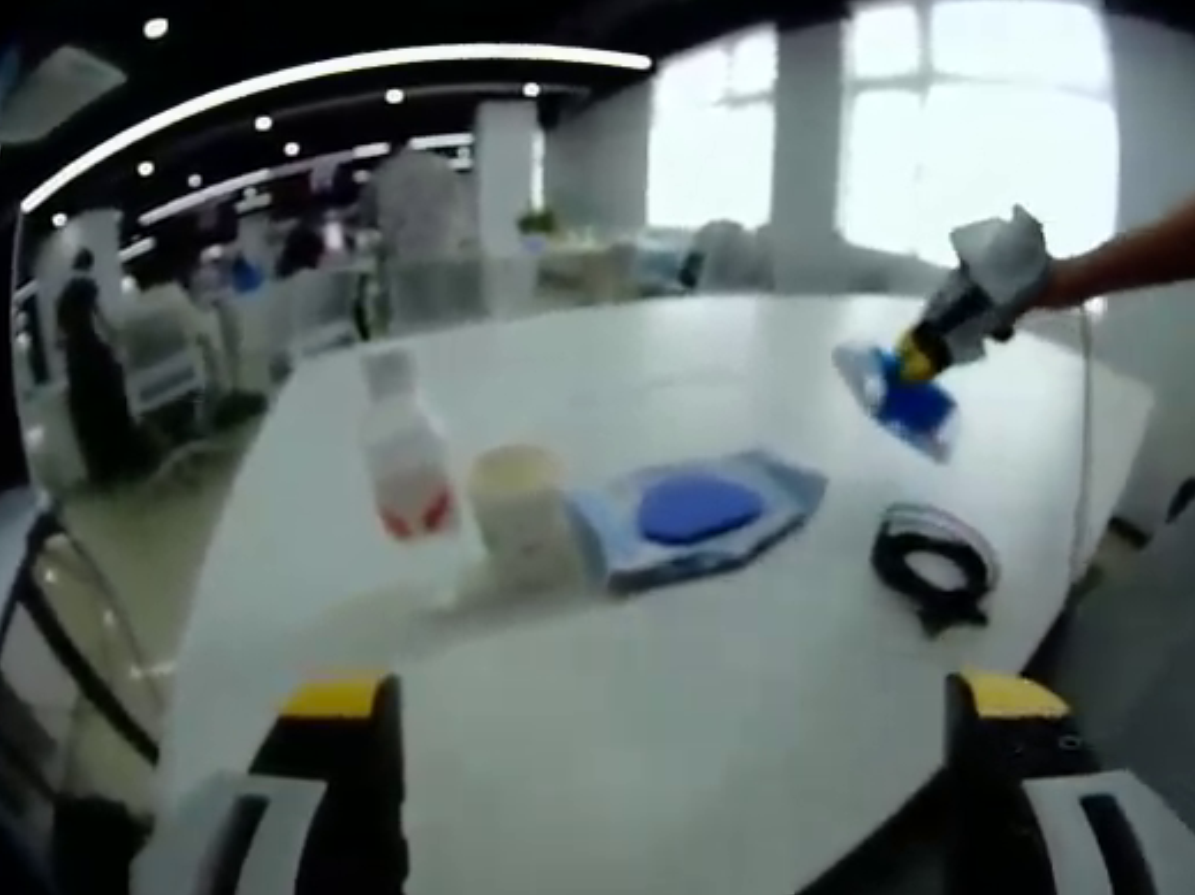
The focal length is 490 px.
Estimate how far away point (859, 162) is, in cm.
241.0
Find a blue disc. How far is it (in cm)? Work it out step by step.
Pixel: (684, 507)
Edges: (638, 509), (763, 509)
Apparent size = 763 - 638 = 125 px
True size ≈ 10.5 cm
Depth = focal length × true size / apparent size = 490 × 10.5 / 125 = 41.2 cm
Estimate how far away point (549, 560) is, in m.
0.333
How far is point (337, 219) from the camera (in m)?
2.237
